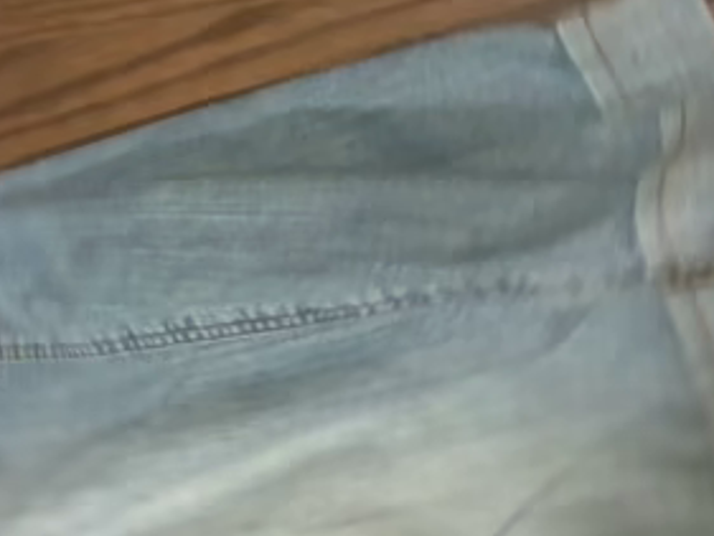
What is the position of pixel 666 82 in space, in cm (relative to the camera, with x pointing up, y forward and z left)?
(5.0, 21.6, -8.3)

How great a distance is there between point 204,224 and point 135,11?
0.078m

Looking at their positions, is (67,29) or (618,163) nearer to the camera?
(618,163)

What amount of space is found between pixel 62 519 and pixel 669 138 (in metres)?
0.253

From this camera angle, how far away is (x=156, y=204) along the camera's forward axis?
0.292 meters

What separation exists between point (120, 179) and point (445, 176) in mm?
121

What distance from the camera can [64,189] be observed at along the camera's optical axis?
31.1cm

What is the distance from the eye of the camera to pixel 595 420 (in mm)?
227

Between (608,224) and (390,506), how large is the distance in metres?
0.110

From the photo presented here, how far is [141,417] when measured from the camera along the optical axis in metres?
0.297

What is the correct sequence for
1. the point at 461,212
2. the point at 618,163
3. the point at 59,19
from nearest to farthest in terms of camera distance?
the point at 618,163
the point at 461,212
the point at 59,19

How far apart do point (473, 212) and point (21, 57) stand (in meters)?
0.183

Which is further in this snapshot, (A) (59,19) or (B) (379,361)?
(A) (59,19)

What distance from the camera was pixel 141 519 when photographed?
29.9cm

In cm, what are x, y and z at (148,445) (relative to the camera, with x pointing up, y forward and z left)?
(-6.3, 29.6, 7.2)

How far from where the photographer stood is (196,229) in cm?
28.3

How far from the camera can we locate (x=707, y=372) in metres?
0.213

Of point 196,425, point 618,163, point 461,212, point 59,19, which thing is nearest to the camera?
point 618,163

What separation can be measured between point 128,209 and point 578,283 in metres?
0.159

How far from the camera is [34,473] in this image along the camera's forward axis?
0.321m

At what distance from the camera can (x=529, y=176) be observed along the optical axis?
0.234 m

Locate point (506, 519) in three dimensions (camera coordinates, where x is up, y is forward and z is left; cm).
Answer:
(-7.5, 23.9, -4.5)
